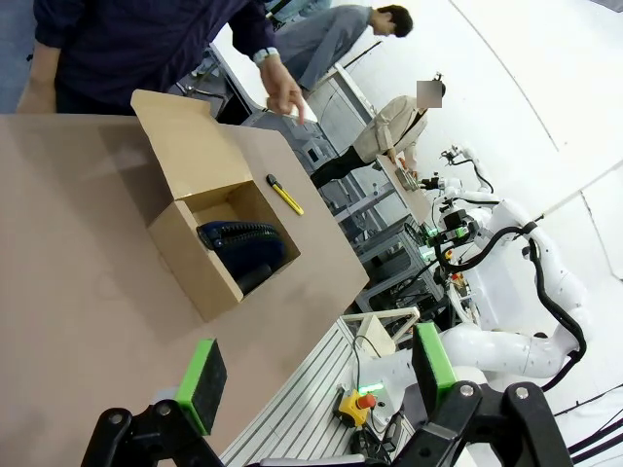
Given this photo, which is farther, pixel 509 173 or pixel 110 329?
pixel 509 173

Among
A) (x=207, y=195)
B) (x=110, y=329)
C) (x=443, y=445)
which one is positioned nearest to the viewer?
(x=443, y=445)

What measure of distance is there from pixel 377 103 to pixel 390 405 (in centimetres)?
381.8

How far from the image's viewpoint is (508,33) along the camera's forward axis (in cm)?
317.2

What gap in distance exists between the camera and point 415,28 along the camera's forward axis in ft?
11.866

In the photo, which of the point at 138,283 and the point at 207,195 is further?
the point at 207,195

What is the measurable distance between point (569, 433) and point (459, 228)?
7.956 feet

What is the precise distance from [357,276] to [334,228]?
0.574 ft

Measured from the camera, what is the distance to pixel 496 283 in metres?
2.448

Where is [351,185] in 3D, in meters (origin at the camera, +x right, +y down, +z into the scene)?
(0.497, -0.662, 4.322)

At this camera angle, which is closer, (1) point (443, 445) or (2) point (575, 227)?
(1) point (443, 445)

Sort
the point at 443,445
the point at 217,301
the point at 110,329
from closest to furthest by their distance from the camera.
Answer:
the point at 443,445, the point at 110,329, the point at 217,301

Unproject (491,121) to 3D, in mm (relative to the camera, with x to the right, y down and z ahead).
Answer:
(2079, -1365, 3582)

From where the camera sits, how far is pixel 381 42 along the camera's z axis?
381.3 centimetres

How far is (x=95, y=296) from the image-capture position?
40.3 centimetres

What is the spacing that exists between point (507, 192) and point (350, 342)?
349.9 cm

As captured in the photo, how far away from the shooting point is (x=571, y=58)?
9.545 ft

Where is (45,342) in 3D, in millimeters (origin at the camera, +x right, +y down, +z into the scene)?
(-308, 121, 313)

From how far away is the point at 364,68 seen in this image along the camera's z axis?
401.2 centimetres

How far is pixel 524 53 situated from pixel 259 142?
12.700ft

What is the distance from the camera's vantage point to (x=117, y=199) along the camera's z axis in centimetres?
50.4

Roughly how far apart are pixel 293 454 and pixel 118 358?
0.493 metres

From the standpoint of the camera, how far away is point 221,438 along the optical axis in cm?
44.1
